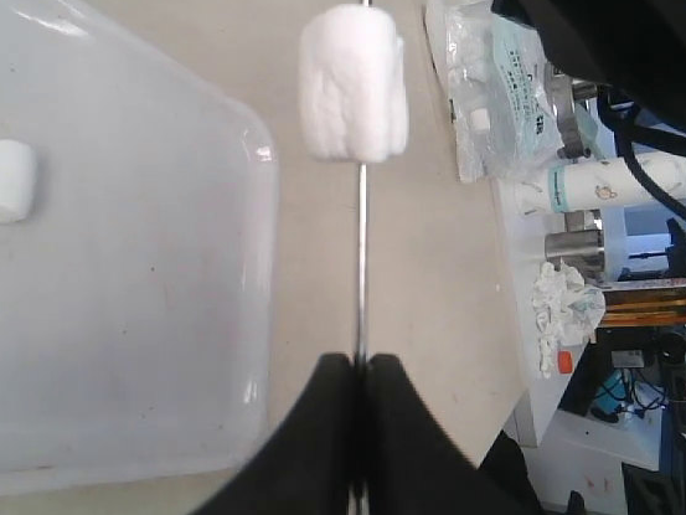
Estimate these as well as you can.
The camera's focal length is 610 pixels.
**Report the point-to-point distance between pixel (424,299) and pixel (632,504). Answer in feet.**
About 4 feet

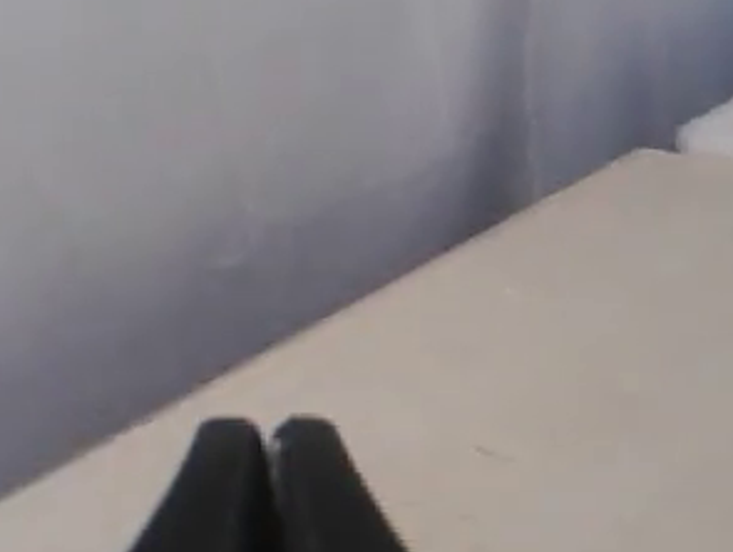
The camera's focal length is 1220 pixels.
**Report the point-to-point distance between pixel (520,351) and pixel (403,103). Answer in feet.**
About 1 foot

